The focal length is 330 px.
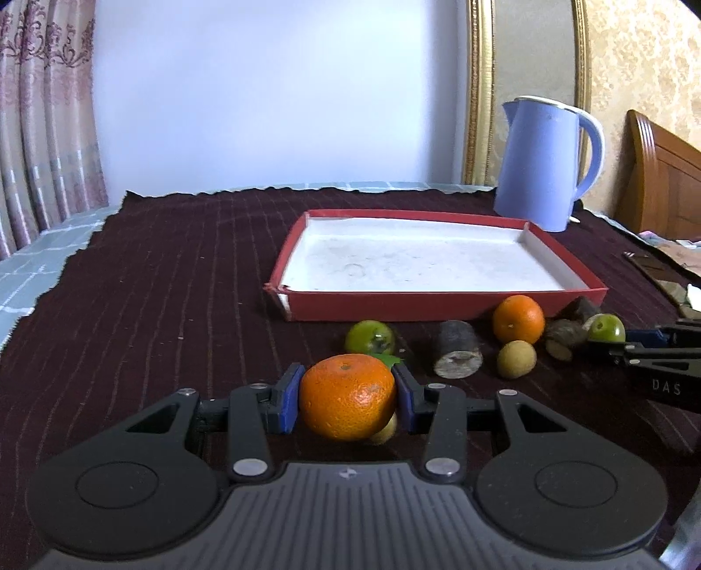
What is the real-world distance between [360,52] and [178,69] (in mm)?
563

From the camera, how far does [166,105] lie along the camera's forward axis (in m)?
0.80

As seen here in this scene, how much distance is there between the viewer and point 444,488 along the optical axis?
5.3cm

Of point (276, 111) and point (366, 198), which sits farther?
point (276, 111)

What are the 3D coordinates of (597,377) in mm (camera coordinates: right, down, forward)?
(200, 69, 199)

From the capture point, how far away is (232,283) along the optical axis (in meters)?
0.32

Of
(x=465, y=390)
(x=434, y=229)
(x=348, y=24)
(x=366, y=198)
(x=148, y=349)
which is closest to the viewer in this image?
(x=465, y=390)

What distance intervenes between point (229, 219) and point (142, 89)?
30.57 inches

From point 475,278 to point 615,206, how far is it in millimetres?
1018

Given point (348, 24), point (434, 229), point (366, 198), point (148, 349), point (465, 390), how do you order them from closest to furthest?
point (465, 390) → point (148, 349) → point (434, 229) → point (366, 198) → point (348, 24)

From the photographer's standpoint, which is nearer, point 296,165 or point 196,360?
point 196,360

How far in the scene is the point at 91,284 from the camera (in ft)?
1.04

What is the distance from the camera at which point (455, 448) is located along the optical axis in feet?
0.22

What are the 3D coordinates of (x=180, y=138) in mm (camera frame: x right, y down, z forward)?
(-532, -486, 865)

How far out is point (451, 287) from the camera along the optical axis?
0.32 meters

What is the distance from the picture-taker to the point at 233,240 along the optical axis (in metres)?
0.42

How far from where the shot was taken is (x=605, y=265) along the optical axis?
1.250 feet

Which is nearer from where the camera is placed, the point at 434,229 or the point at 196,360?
the point at 196,360

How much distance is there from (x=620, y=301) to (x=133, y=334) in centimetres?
52.6

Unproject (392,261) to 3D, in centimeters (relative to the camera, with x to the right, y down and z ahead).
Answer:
(5.0, -3.4, 36.5)

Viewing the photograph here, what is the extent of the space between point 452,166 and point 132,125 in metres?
1.06

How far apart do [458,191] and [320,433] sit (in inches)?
27.50

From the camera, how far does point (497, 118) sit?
0.73m
